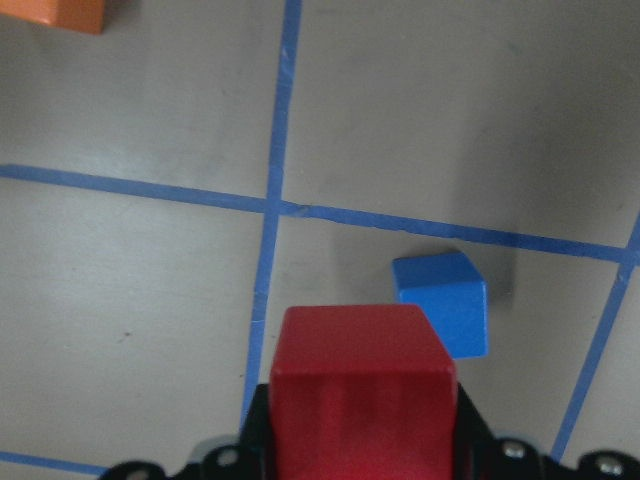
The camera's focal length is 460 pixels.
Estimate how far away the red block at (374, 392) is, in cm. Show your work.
True size ≈ 4.9 cm
Endpoints: (270, 392), (456, 392)
Size in pixels = 456 - 270 = 186 px
Distance from the camera = focal length · true size / size in pixels = 460 · 4.9 / 186 = 12.1 cm
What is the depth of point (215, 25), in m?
0.269
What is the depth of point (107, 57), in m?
0.277
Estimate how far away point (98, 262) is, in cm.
31.6
